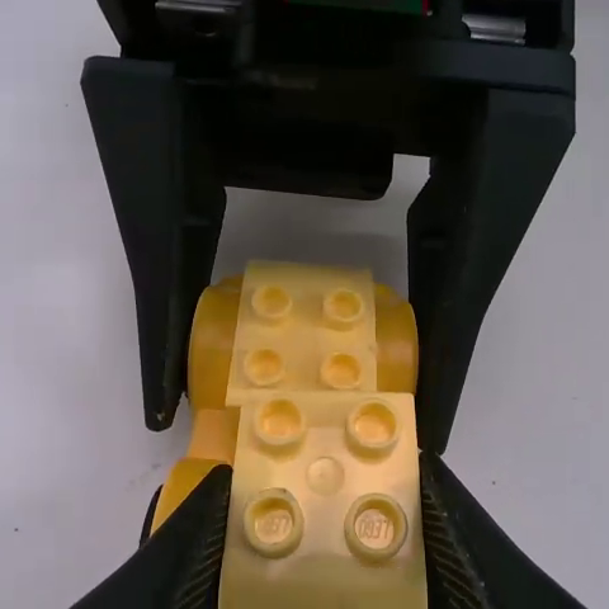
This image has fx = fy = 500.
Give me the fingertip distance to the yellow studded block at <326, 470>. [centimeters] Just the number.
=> 1.2
